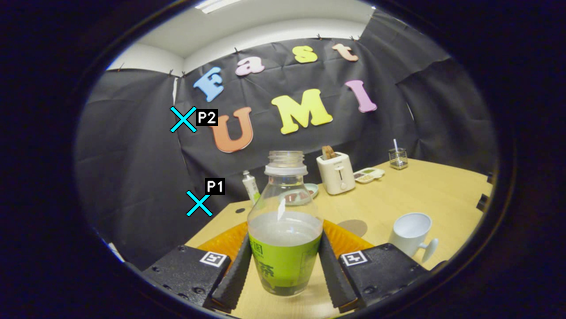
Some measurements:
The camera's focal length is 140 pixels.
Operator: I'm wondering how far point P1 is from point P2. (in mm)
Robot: 724mm.
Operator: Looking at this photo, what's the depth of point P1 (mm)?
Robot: 820mm.
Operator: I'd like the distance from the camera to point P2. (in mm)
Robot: 820mm.
